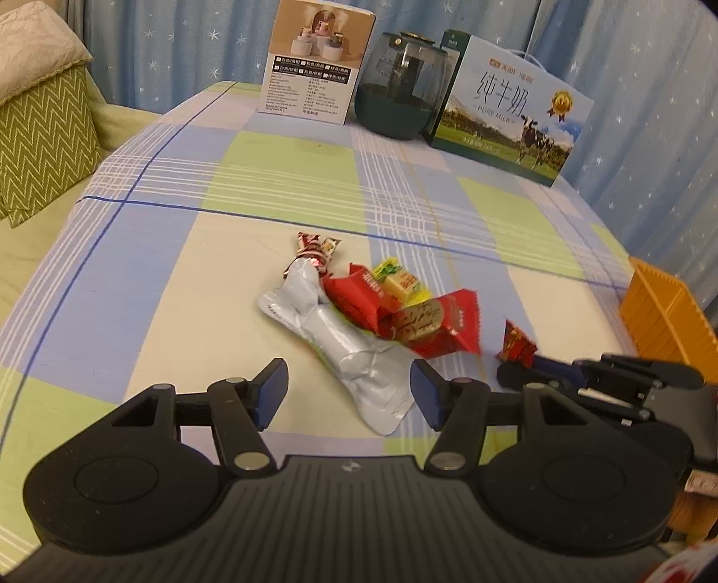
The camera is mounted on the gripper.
1. Depth comparison between point (600, 138) and point (368, 445): which is farther? Reply in plain English.
The more distant is point (600, 138).
2. Figure out whether point (405, 88) or point (380, 350) is nearer the camera. Reply in plain English.
I'd say point (380, 350).
3. Guess how far point (190, 546) is from the lens. Measure in millimeters. Reply in plain English.
That's 35 millimeters.
4. Between point (380, 350) and point (405, 88), what's the distance, in millimeters? Reply in plain English.
421 millimeters or so.
5. Please determine how far apart point (190, 546) and point (341, 315) are. Measure in millimeters. Reply in plain English.
I get 161 millimeters.
6. which is deeper point (341, 315) or point (425, 23)
Reply in plain English.
That's point (425, 23).
